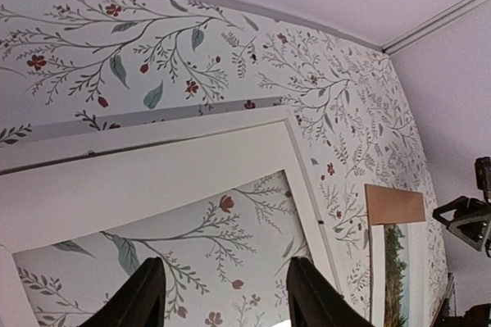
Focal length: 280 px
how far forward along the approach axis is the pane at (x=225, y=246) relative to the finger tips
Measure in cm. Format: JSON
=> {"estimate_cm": 10.0}
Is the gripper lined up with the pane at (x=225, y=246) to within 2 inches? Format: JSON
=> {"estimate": false}
